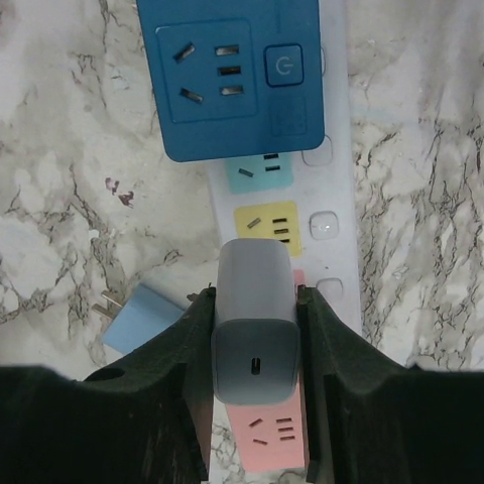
Compared with the fingertips, the plug at (141,318) sits off to the side by 8 cm left.
The remaining forward travel before the fingers are even with the plug at (141,318) is 4 cm.
To line up with the white power strip, the gripper must shift right.
